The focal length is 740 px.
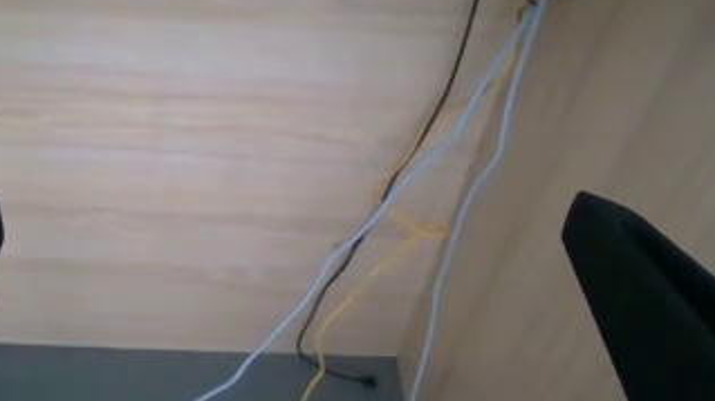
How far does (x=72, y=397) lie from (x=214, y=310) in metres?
0.257

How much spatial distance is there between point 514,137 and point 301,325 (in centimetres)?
47.5

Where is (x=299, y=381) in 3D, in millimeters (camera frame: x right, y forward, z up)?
(-93, 1194, -293)

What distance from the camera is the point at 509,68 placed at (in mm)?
880

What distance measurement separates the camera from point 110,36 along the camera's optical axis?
2.684ft

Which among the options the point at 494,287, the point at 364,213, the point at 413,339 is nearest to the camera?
the point at 494,287

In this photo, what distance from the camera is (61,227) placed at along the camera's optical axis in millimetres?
996

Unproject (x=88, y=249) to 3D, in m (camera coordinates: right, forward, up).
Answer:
(-0.379, 1.033, -0.072)

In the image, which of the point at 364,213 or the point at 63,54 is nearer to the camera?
the point at 63,54

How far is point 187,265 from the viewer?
3.511 ft

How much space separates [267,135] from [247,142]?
26 millimetres

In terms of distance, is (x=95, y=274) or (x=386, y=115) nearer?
(x=386, y=115)

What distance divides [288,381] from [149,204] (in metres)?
0.387

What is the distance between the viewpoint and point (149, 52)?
32.96 inches

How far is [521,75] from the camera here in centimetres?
87.8

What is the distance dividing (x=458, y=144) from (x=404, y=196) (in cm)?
10.1

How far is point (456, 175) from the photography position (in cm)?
99.7

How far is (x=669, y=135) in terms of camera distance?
636 millimetres

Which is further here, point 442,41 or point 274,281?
point 274,281

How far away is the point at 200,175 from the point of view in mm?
963

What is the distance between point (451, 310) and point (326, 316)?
22.9 cm

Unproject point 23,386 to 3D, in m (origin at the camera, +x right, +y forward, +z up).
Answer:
(-0.514, 1.100, -0.290)

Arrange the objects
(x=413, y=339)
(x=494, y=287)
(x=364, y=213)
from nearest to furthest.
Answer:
(x=494, y=287) → (x=364, y=213) → (x=413, y=339)
